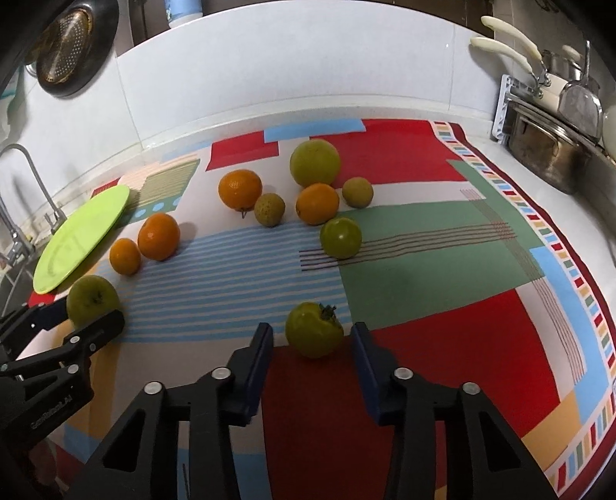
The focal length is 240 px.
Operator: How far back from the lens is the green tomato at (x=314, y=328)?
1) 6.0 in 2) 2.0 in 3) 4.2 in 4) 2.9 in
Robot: 3
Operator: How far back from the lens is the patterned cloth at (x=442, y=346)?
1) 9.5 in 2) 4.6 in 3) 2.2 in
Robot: 2
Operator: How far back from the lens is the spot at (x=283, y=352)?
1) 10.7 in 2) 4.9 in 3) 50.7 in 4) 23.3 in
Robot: 2
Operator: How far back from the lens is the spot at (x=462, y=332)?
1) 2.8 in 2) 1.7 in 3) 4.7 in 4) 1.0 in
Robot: 3
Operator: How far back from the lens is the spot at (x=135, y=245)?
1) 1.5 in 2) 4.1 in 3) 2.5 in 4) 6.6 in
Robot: 4
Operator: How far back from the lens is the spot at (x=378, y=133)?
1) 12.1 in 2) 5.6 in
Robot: 1
